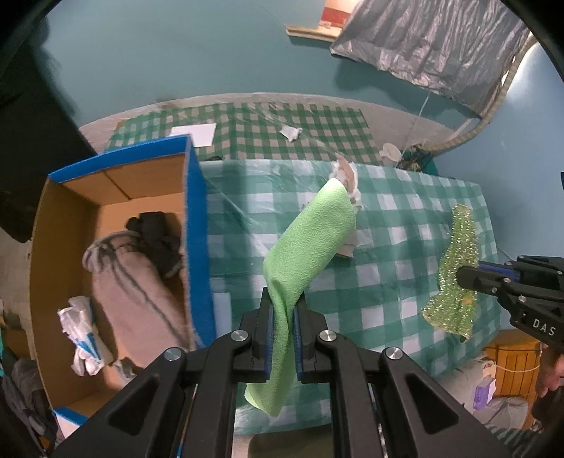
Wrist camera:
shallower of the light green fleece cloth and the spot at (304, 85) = light green fleece cloth
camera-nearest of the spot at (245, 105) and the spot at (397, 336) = spot at (397, 336)
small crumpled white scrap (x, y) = (291, 132)
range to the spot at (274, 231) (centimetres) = 28
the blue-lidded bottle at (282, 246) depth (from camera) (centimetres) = Not in frame.
